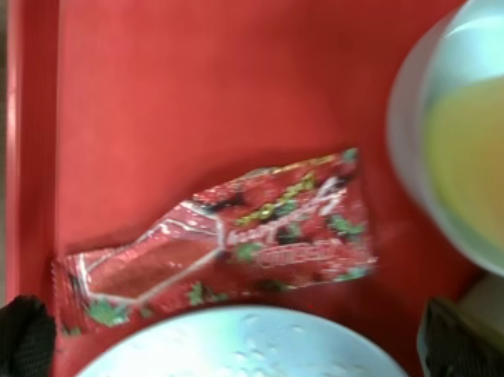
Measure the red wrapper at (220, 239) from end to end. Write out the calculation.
True size ≈ 14.1 cm
Edges: (56, 272), (366, 211)
Size in pixels = √((366 − 56)² + (272 − 211)²) = 316 px
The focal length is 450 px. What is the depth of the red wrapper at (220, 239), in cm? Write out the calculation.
Distance = focal length × true size ÷ size in pixels = 450 × 14.1 ÷ 316 = 20.1 cm
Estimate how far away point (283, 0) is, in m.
0.191
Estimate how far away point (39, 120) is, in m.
0.176
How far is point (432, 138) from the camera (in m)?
0.169
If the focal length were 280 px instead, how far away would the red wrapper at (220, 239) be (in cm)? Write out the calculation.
Distance = focal length × true size ÷ size in pixels = 280 × 14.1 ÷ 316 = 12.5 cm
